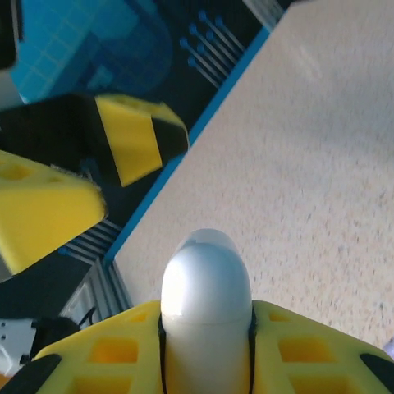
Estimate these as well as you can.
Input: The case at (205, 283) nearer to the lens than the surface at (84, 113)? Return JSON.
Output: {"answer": true}
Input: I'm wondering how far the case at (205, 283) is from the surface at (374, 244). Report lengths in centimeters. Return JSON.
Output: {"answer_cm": 30.8}
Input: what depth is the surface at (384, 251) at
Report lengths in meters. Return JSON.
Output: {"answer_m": 0.309}
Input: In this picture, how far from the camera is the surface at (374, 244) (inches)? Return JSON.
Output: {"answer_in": 12.6}
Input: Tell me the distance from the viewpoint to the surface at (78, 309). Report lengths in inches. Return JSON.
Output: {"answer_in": 29.5}
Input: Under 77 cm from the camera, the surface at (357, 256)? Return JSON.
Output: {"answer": true}
